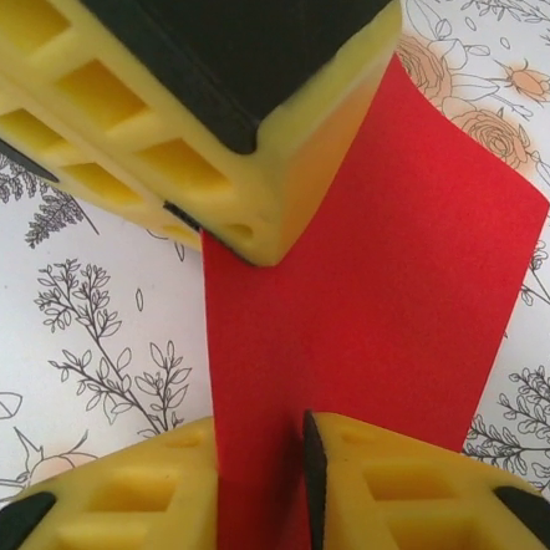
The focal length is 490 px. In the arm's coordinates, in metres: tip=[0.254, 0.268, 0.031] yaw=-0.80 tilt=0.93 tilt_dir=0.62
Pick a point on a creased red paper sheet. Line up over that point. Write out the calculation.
Creased red paper sheet: pixel (377, 325)
Going straight down, the gripper lands at: (272, 436)
Offset right in the image ≈ 0.029 m
Offset up in the image ≈ 0.027 m
Image right, in the arm's axes = (cos(yaw), sin(yaw)) = (cos(-0.80), sin(-0.80)) = (0.697, -0.717)
Image up, in the arm's axes = (-sin(yaw), cos(yaw)) = (0.717, 0.697)
Move = offset right * image right + offset up * image up = 0.029 * (0.697, -0.717) + 0.027 * (0.717, 0.697) = (0.040, -0.002) m
Target = tip + move = (0.254, 0.268) + (0.040, -0.002) = (0.294, 0.266) m
Length of the move = sqrt(0.040^2 + (-0.002)^2) = 0.040 m
Lined up before the move (within 0.02 m)? 0.040 >= 0.02, so no
